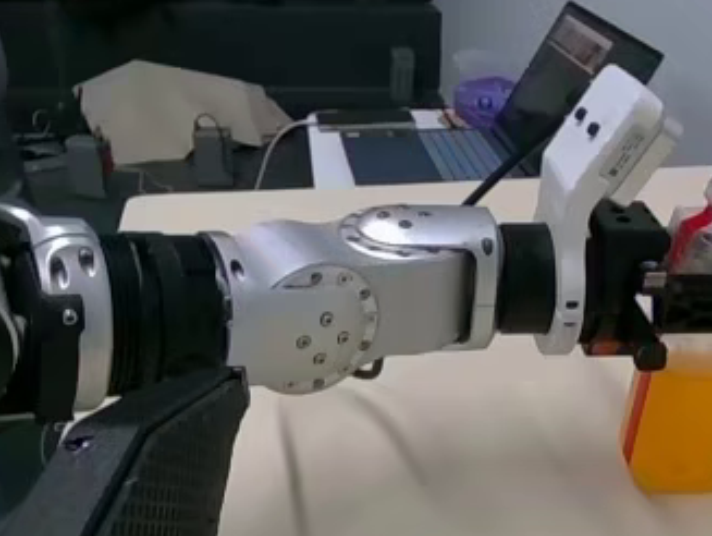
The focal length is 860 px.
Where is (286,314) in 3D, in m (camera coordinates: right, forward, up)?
(-0.024, 0.308, -0.017)

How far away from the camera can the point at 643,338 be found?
0.339 meters

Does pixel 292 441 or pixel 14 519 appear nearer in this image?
pixel 14 519

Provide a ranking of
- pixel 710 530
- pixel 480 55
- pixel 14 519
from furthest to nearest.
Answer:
1. pixel 480 55
2. pixel 710 530
3. pixel 14 519

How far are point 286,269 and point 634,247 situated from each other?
137 mm

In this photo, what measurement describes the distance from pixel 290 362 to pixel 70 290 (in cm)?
8.0

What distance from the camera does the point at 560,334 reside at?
0.341 metres

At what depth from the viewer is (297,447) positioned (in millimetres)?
420

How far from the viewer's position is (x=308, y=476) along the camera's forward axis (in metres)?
0.403

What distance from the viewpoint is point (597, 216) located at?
334 mm

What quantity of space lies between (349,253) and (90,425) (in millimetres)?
241

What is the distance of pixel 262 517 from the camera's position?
1.247 feet

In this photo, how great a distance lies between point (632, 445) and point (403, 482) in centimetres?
10.8

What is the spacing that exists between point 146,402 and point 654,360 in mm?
289

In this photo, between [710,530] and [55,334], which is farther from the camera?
[710,530]

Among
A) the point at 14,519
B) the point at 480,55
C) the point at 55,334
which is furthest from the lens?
the point at 480,55

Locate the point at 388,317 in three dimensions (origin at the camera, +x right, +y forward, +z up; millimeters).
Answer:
(13, 328, -19)

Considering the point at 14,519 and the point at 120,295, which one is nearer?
the point at 14,519

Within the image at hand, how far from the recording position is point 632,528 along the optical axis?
0.366m

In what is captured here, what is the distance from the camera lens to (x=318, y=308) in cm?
31.2

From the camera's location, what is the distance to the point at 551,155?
1.099 feet

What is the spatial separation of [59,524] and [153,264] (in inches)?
9.36

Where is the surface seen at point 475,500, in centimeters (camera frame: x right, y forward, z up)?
(5.5, 38.5, -10.6)
